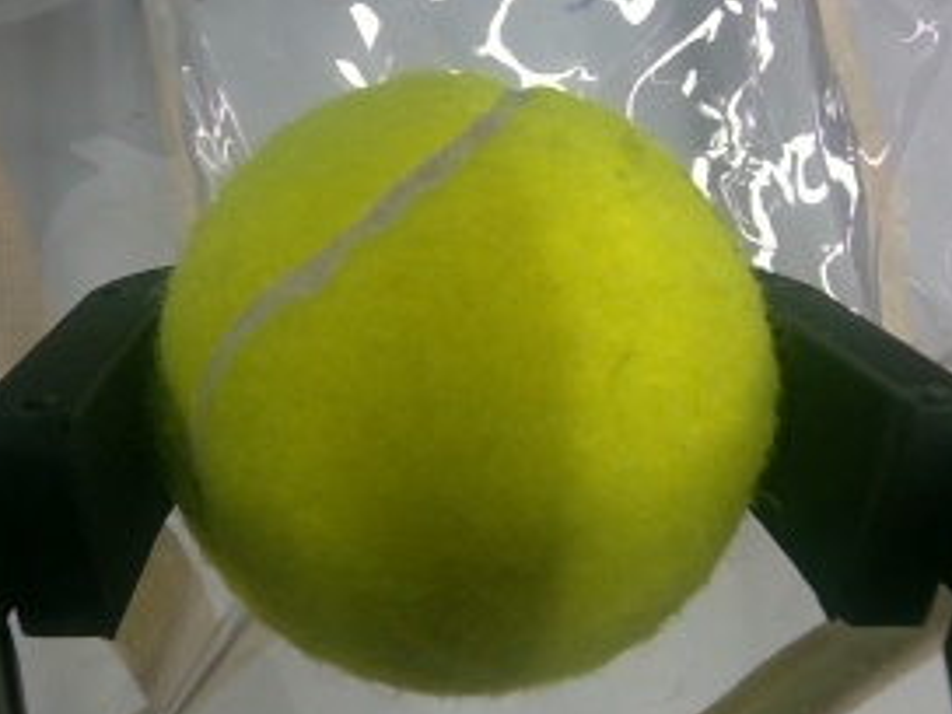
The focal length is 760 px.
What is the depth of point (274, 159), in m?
0.082
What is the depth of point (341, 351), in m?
0.069
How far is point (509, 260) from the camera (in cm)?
7.0
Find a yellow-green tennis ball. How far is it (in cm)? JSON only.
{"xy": [470, 372], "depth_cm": 6.8}
